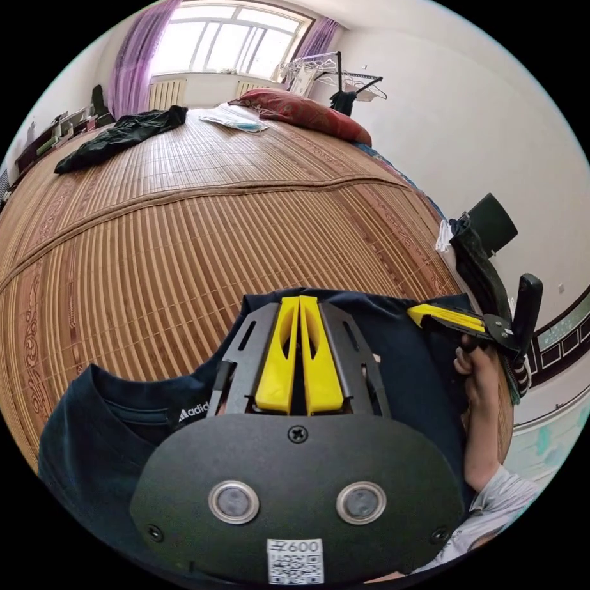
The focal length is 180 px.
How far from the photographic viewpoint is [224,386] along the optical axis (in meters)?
0.066

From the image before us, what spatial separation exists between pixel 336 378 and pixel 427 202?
3.079 ft

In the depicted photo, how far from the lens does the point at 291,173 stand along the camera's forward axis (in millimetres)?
349

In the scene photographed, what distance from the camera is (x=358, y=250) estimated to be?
0.308 m

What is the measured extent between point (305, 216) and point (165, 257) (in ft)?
0.740

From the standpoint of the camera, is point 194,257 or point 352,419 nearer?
point 352,419

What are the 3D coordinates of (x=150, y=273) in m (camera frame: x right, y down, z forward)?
(-0.159, -0.024, 0.160)

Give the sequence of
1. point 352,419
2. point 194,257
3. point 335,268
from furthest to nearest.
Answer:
point 335,268
point 194,257
point 352,419

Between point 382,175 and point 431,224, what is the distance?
0.803ft

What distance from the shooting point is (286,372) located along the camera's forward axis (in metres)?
0.073

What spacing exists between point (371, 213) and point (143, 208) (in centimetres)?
43.5

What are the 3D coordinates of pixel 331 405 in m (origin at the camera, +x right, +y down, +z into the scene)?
(0.014, 0.042, 0.061)

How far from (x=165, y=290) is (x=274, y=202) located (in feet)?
0.724

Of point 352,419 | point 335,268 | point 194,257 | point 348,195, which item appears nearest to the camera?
point 352,419

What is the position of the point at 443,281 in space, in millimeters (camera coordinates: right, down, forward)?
(355, -33, 345)

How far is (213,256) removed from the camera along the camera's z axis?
0.199 metres

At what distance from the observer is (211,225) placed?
0.218 metres

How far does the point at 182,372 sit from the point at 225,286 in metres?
0.099

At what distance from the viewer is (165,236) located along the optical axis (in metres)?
0.186

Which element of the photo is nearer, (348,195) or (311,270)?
(311,270)

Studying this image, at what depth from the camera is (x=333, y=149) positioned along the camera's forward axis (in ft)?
1.639

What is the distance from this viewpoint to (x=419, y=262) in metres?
0.343
